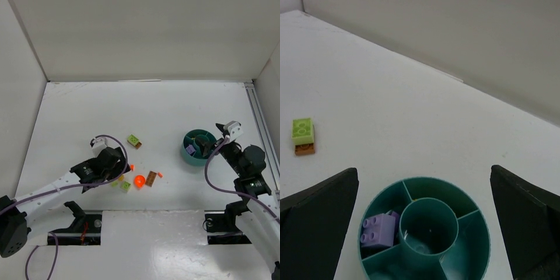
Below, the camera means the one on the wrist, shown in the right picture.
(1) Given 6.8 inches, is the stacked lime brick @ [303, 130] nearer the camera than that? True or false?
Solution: False.
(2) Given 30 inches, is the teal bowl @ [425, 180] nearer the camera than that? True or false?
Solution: True.
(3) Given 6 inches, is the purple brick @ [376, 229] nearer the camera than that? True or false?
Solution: False.
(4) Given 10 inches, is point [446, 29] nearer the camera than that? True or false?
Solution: False.
